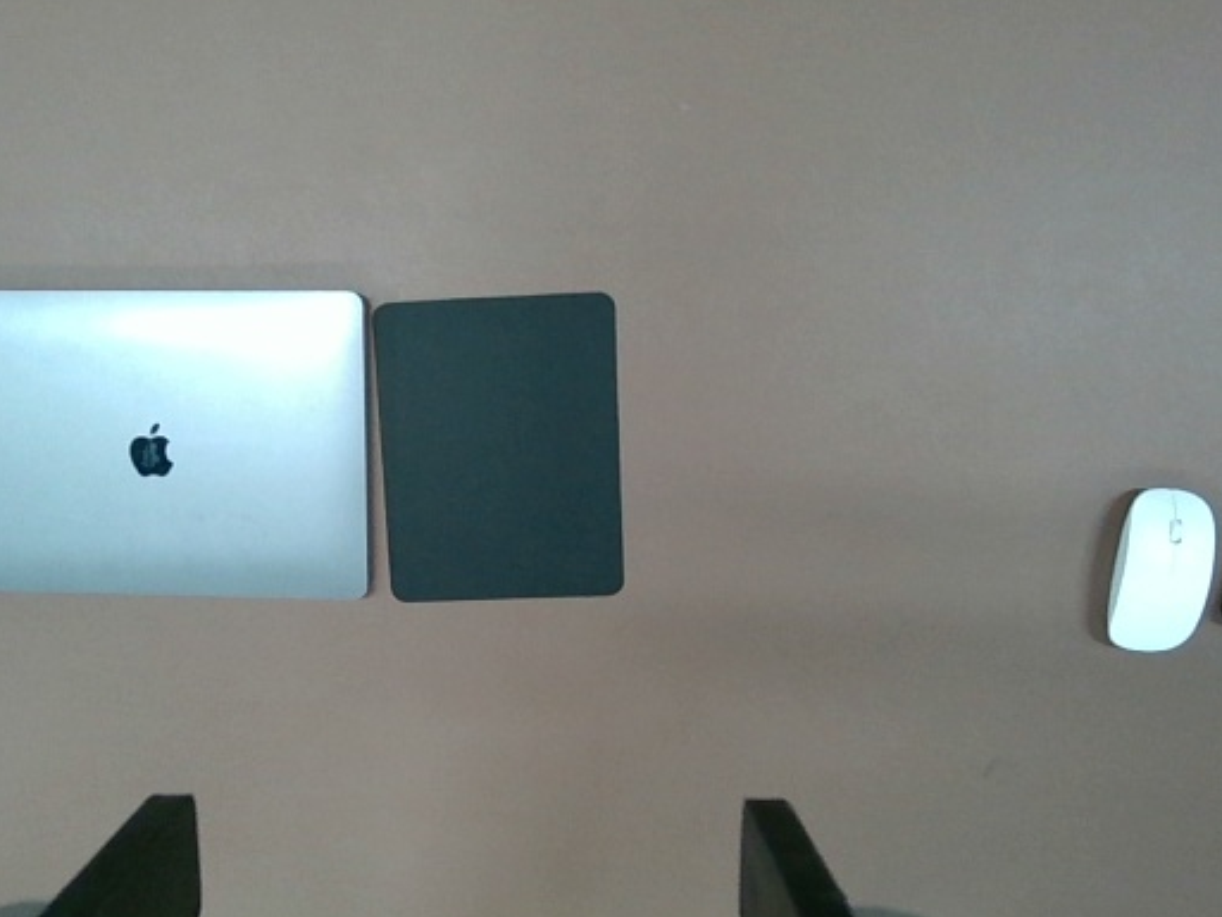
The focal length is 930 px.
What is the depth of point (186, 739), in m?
0.677
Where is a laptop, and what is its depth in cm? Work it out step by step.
Pixel: (146, 441)
Edges: (148, 291), (148, 591)
Apparent span = 591 - 291 = 300 px
Physical span ~ 20.9 cm
Depth = focal length * physical span / apparent span = 930 * 20.9 / 300 = 64.8 cm
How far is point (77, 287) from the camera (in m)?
0.631
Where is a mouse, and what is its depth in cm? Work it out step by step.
Pixel: (1168, 549)
Edges: (1147, 651), (1179, 490)
Apparent span = sqrt((1179 - 1147)**2 + (651 - 490)**2) = 164 px
Physical span ~ 11.2 cm
Depth = focal length * physical span / apparent span = 930 * 11.2 / 164 = 63.5 cm
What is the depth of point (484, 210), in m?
0.613
